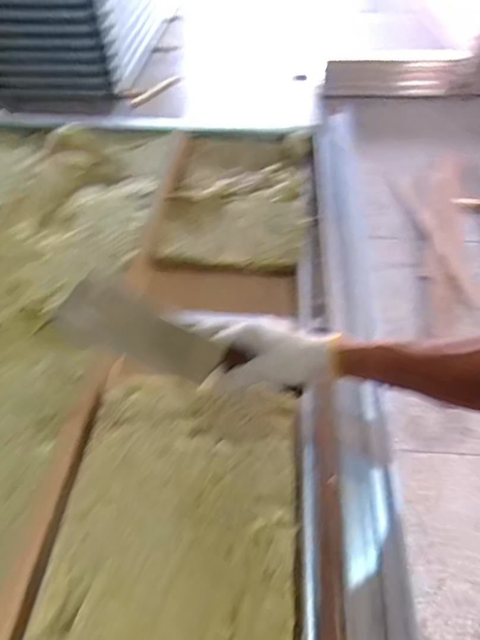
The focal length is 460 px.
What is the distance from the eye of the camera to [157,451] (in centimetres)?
57.6

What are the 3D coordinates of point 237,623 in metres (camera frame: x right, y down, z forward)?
(-0.003, 0.309, 0.468)

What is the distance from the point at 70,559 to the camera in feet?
1.649

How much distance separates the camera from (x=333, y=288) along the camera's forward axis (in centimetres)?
215.1

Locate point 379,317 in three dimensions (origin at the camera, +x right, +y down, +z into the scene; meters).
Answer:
(0.649, -0.010, 2.142)

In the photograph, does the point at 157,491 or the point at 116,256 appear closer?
the point at 157,491

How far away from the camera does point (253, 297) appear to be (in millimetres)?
847

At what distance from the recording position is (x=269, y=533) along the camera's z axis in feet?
1.709

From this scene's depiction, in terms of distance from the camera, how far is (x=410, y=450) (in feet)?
5.403

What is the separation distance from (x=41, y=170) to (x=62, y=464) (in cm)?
69.0

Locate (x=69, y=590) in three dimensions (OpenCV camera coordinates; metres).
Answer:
(-0.179, 0.284, 0.482)

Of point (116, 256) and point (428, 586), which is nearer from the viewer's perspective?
point (116, 256)

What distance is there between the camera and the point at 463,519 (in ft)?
4.898

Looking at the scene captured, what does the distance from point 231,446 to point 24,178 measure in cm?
77.6

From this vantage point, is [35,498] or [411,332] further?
[411,332]

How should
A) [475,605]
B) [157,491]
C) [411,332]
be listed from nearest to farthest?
[157,491] < [475,605] < [411,332]

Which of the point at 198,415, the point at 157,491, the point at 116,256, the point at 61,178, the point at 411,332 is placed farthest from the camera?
the point at 411,332

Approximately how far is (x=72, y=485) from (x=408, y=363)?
16.36 inches

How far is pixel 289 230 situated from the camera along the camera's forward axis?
89.2 centimetres

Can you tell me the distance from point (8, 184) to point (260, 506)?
87.3cm

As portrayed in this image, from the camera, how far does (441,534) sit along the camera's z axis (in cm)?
147.2

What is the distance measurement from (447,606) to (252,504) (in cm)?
115.7

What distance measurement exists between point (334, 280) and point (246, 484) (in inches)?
66.20
